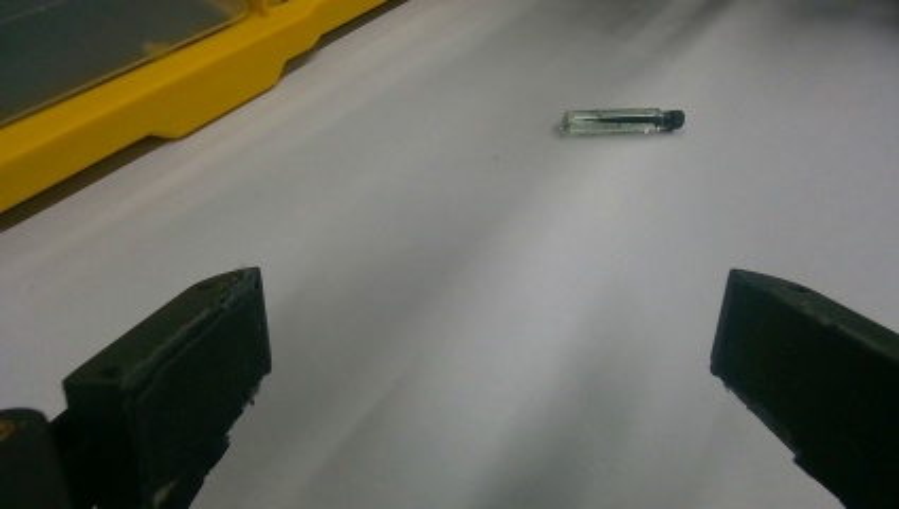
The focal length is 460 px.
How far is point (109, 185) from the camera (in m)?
0.171
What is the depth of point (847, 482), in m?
0.067
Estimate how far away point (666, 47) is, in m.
0.242
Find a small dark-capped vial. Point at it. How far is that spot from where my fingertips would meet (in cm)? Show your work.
Where the fingertips would meet: at (488, 285), depth ~ 11.4 cm
Small dark-capped vial: at (626, 121), depth ~ 19.4 cm
Forward = object depth - fingertip depth = 19.4 - 11.4 = 8.0 cm
Right of the fingertips ~ 6.5 cm
Down from the fingertips ~ -6.4 cm
Straight-line distance = sqrt(forward**2 + right**2 + down**2) = sqrt(8.0**2 + 6.5**2 + (-6.4)**2) = 12.1 cm
